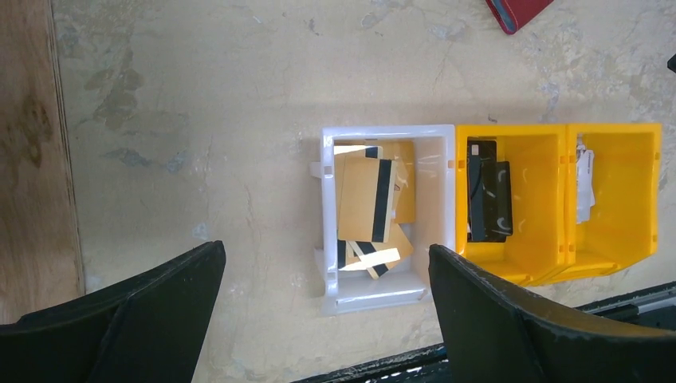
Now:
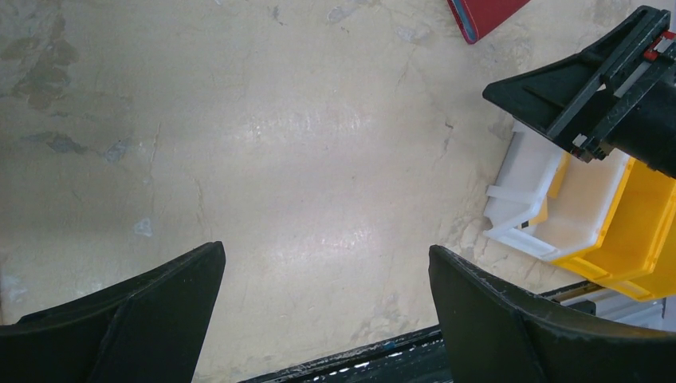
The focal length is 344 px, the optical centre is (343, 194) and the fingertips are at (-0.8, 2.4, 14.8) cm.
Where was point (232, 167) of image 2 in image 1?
[277, 172]
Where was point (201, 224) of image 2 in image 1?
[251, 227]
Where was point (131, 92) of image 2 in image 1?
[186, 109]
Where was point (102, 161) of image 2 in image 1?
[164, 172]
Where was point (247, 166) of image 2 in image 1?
[291, 171]
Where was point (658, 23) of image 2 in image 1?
out of view
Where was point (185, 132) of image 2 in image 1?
[233, 142]
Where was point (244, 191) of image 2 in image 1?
[289, 195]
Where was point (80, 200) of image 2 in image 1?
[147, 208]
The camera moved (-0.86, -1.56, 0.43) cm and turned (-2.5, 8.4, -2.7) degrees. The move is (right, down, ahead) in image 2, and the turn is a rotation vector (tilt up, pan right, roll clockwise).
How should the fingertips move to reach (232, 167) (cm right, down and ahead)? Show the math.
Match in image 1: (277, 172)
Lens distortion: small
Corrected for the turn = (277, 172) rotated by (2.5, -8.4, 2.7) degrees = (224, 151)
Disparity in y = 151 − 167 = -16 px
Pixels from centre = 151 − 194 = -43 px
Depth = (focal length × move down − pixels from centre × move ahead) ÷ disparity = (344 × (-1.56) − (-43) × 0.43) ÷ (-16) = (-536.64 − (-18.49)) ÷ (-16) = -518.15 ÷ (-16) = 32.4 cm
Right of the camera = (x − centre x) × depth ÷ focal length = (232 − 343) × 32.4 ÷ 344 = -10.5 cm
Down from the camera = (y − centre y) × depth ÷ focal length = (167 − 194) × 32.4 ÷ 344 = -2.5 cm
From the fingertips = (right, down, depth) − fingertips = (-10.5, -2.5, 32.4) − (-0.8, 2.4, 14.8) = (-9.7, -4.9, 17.6) cm
If I closed now, would that point be between the fingertips? no
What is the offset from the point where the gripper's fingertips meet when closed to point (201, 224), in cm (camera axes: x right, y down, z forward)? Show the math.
Match in image 1: (251, 227)
Lens distortion: small
Corrected for the turn = (251, 227) rotated by (2.5, -8.4, 2.7) degrees = (194, 207)
Disparity in y = 207 − 224 = -17 px
Pixels from centre = 207 − 194 = 13 px
Depth = (focal length × move down − pixels from centre × move ahead) ÷ disparity = (344 × (-1.56) − 13 × 0.43) ÷ (-17) = (-536.64 − 5.59) ÷ (-17) = -542.23 ÷ (-17) = 31.9 cm
Right of the camera = (x − centre x) × depth ÷ focal length = (201 − 343) × 31.9 ÷ 344 = -13.2 cm
Down from the camera = (y − centre y) × depth ÷ focal length = (224 − 194) × 31.9 ÷ 344 = 2.8 cm
From the fingertips = (right, down, depth) − fingertips = (-13.2, 2.8, 31.9) − (-0.8, 2.4, 14.8) = (-12.4, 0.4, 17.1) cm
If I closed now, would that point be between the fingertips? no
